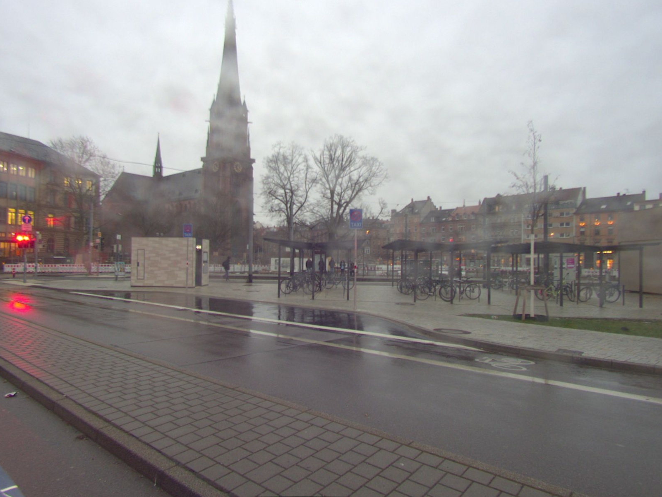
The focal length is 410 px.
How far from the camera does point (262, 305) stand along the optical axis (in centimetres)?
1495

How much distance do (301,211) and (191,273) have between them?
4192cm

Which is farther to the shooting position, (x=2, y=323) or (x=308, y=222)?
(x=308, y=222)

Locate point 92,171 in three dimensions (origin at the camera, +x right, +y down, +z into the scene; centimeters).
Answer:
(-3693, -1151, 6137)

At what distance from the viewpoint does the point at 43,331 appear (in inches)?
292

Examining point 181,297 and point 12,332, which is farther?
point 181,297

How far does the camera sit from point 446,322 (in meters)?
11.0

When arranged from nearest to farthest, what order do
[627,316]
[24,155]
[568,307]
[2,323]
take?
[2,323] < [627,316] < [568,307] < [24,155]

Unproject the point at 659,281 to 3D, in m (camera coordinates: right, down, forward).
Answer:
(17.27, 1.68, 23.06)

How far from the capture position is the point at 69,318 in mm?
10375

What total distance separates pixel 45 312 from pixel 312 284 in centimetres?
1199

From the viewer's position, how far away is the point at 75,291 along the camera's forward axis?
1982cm

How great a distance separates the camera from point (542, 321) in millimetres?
12349

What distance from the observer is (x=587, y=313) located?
1510 cm

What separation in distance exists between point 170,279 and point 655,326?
2106 cm

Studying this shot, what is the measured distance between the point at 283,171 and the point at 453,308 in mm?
57272

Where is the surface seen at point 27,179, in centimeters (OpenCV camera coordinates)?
(-5599, -1226, 7236)

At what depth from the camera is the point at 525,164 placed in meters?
13.2

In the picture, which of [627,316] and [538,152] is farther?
[627,316]

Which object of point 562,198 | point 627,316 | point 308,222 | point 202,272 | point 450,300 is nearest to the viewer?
point 562,198

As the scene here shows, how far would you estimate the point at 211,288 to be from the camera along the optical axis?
24.1 meters

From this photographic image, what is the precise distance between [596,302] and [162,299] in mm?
21286

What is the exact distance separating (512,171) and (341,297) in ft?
29.3
